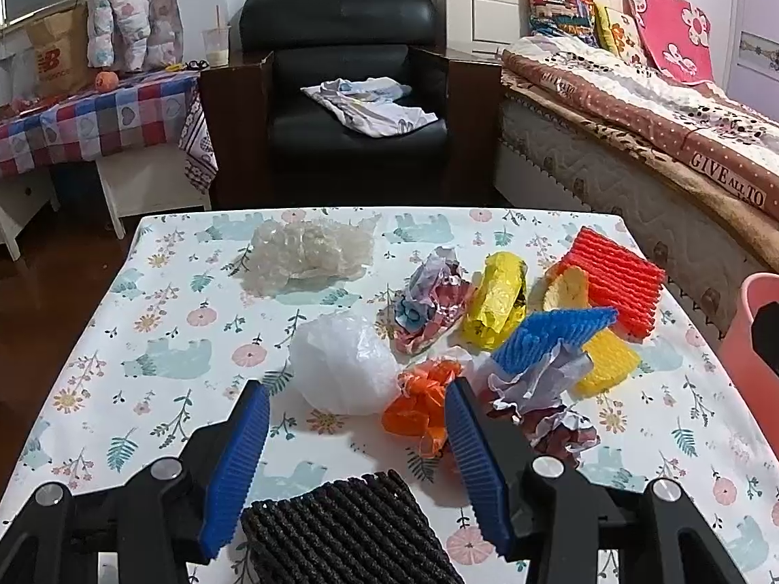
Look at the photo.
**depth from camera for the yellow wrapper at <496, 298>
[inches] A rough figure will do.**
11

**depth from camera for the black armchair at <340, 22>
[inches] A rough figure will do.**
56

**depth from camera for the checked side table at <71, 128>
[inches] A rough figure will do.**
40

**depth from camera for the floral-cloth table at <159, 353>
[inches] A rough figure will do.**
11

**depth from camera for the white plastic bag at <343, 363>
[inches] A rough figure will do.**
8

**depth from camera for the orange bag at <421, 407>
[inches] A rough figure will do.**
8

